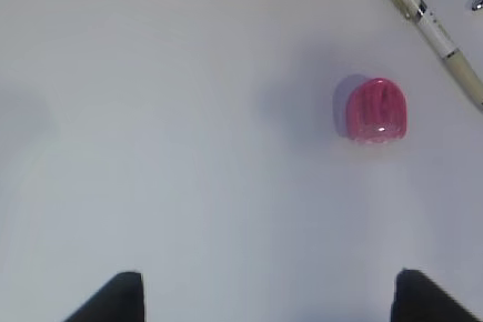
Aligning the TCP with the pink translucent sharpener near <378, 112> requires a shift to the right.
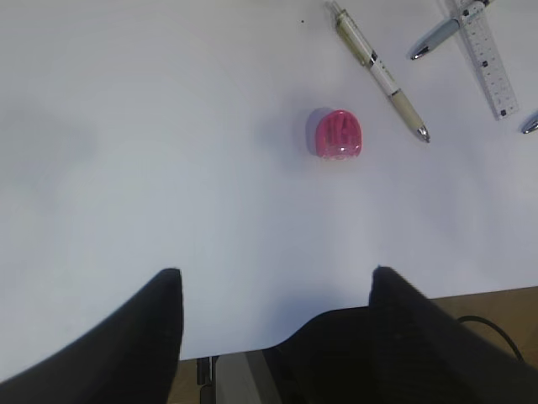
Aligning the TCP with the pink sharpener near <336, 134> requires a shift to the right.
